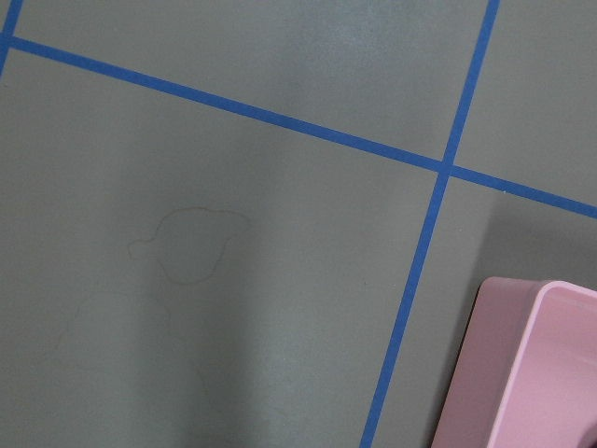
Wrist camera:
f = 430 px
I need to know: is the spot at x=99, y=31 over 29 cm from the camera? yes
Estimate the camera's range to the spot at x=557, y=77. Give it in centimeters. 38.5
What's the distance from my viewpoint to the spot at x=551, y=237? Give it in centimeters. 38.6
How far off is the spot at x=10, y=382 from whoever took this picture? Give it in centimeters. 37.5
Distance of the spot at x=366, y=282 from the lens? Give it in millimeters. 382
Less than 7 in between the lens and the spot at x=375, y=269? no
